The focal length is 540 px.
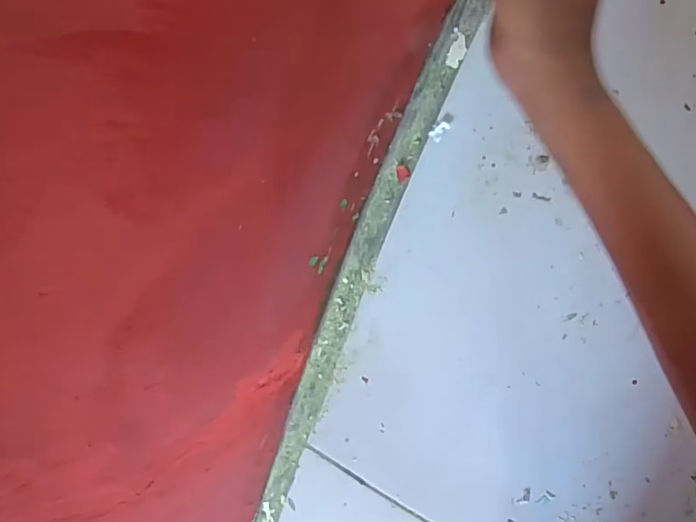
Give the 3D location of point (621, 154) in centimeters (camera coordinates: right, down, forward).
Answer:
(11.6, -4.9, 21.1)

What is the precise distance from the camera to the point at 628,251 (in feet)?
0.745

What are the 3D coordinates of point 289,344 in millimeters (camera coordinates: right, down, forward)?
(-52, 72, 472)

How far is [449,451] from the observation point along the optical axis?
18.50 inches

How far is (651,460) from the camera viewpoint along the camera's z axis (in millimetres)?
379

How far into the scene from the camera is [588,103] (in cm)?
21.0

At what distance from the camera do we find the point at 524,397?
427mm

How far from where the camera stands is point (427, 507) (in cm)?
48.6

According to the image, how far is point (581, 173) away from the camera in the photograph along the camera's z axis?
0.230 metres

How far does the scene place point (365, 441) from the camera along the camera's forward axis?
1.675 feet

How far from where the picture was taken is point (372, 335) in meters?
0.493
